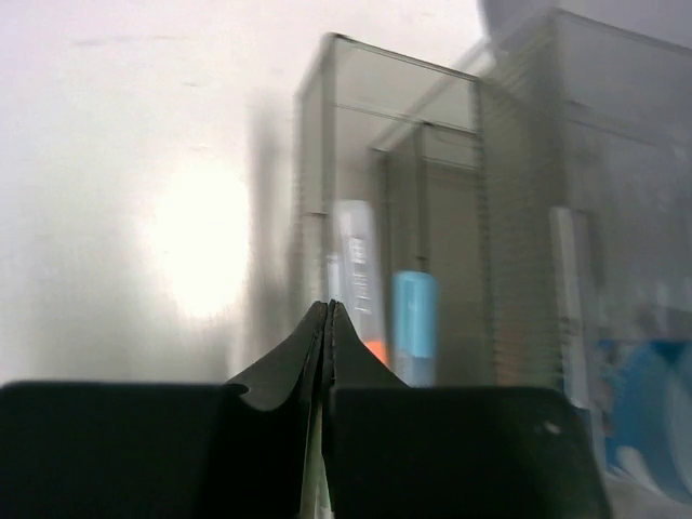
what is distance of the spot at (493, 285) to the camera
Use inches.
8 inches from the camera.

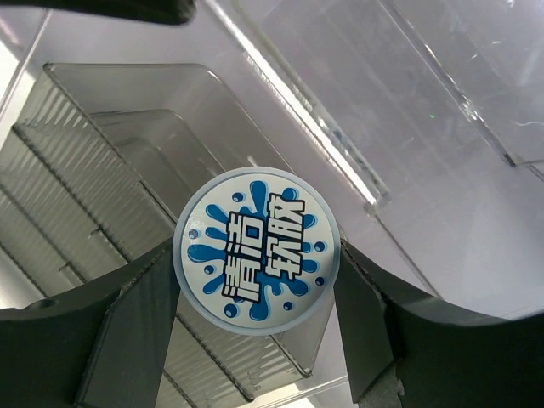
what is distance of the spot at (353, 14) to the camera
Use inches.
11 inches from the camera.

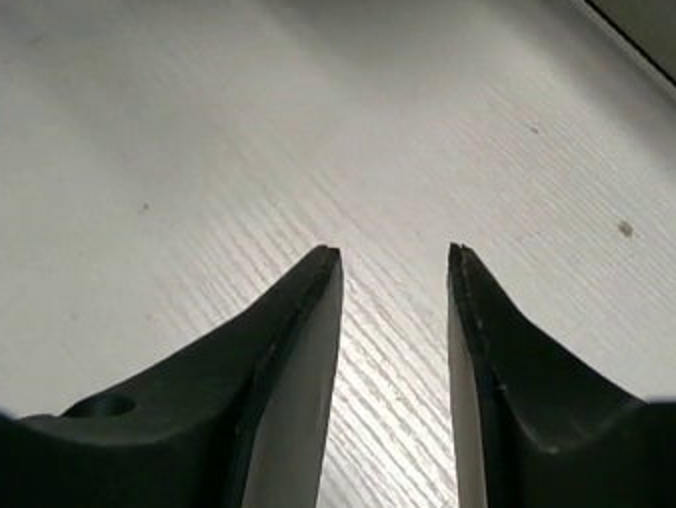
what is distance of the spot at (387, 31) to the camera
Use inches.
13 inches from the camera.

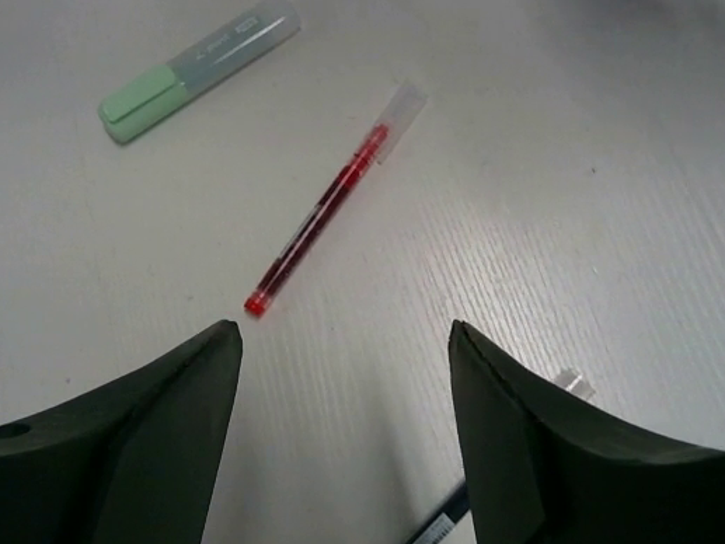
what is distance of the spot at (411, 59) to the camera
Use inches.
12 inches from the camera.

